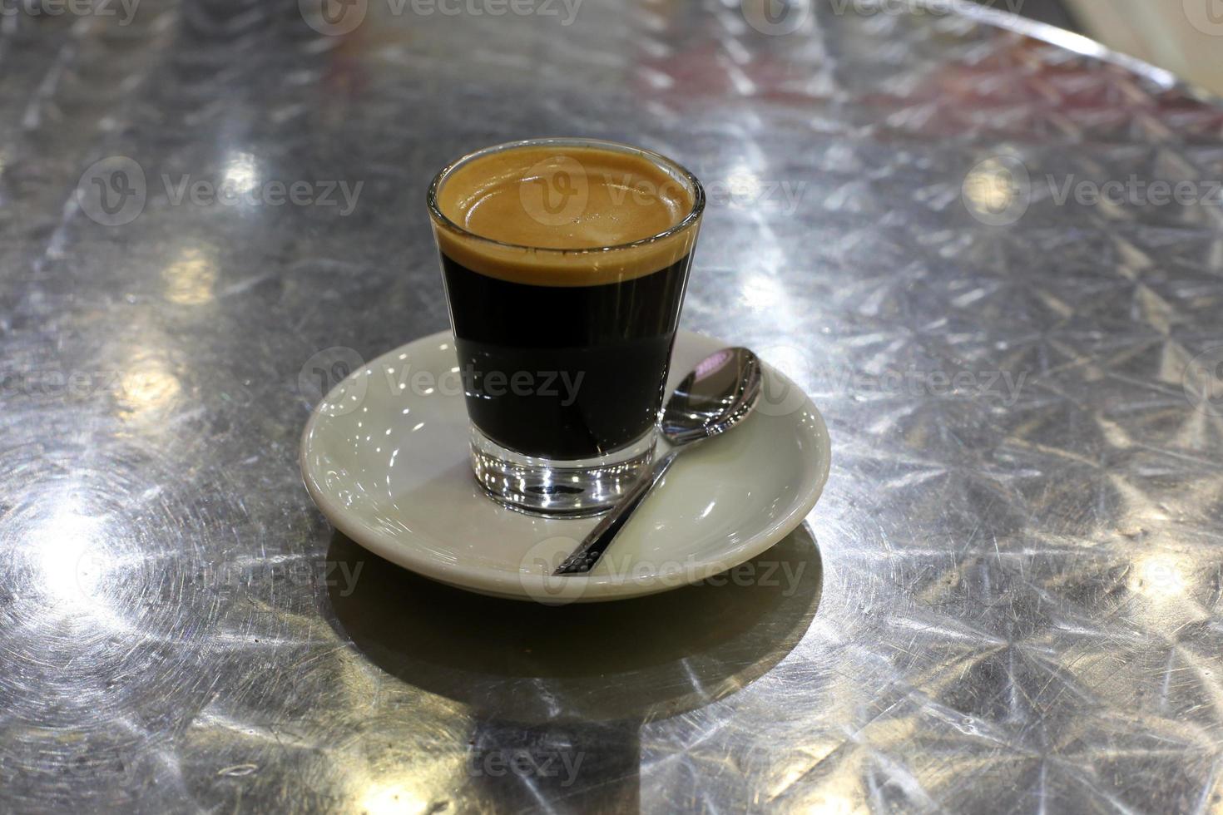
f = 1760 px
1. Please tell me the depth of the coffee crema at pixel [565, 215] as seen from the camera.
Roughly 39.6 cm.
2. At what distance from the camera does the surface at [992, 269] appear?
Roughly 53.7 cm.
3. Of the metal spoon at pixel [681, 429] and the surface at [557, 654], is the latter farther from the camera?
No.
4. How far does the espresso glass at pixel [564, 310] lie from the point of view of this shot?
Roughly 38.2 cm.
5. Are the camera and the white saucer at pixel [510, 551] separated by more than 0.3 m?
Yes.
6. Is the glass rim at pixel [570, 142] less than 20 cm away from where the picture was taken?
No.
